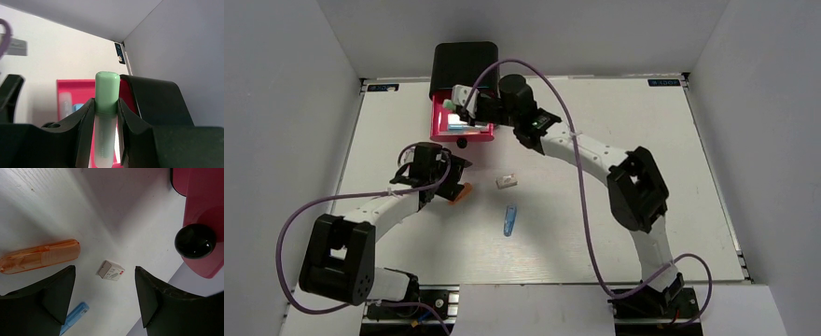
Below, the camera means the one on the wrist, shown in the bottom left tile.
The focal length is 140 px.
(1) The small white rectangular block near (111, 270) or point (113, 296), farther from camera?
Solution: point (113, 296)
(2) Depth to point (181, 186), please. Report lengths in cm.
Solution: around 24.0 cm
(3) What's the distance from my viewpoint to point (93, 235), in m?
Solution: around 0.195 m
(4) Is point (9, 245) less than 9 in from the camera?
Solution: yes
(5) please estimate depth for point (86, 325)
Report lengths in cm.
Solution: around 33.6 cm
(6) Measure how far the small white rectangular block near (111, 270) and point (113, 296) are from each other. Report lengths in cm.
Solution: around 13.4 cm
